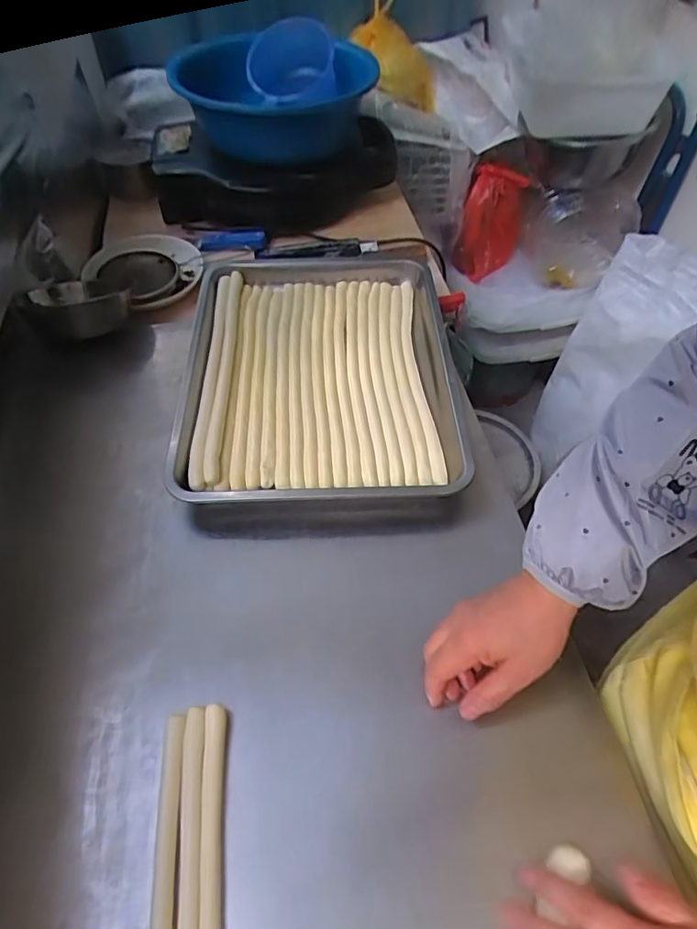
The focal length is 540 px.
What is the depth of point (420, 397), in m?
0.730
